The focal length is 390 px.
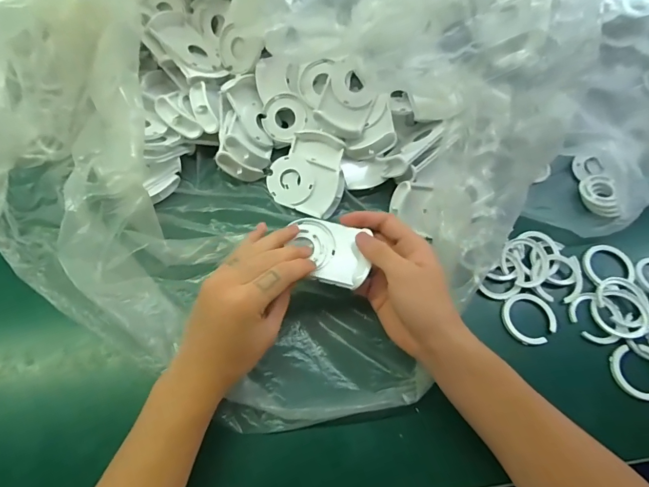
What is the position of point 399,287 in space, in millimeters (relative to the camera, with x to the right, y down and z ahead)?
(59, 36, 322)

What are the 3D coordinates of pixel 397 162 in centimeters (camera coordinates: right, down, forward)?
(7.4, -8.4, 41.4)

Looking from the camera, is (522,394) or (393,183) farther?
(393,183)

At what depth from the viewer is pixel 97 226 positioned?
355mm

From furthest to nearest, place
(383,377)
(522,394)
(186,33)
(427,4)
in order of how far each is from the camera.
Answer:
1. (186,33)
2. (427,4)
3. (383,377)
4. (522,394)

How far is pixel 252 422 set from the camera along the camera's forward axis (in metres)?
0.336

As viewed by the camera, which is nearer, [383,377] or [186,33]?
[383,377]

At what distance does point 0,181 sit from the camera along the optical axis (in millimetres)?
374

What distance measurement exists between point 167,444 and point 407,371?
210mm

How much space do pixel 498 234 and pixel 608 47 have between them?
0.304m

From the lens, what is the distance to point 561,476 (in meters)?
0.306

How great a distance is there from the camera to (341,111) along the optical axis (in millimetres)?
438

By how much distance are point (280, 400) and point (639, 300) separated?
1.239ft

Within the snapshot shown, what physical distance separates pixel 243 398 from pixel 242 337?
0.085 metres

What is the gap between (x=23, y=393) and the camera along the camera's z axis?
334 millimetres

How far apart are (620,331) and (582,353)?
45mm

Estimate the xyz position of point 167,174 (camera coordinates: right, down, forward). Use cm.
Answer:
(-17.9, -7.7, 42.8)

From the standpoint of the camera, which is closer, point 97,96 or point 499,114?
point 97,96

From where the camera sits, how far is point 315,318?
0.387m

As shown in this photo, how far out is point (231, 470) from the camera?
0.325 meters

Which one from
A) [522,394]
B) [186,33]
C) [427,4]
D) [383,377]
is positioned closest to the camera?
[522,394]

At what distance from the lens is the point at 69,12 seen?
1.187 feet

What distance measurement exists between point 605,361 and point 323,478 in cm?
29.5
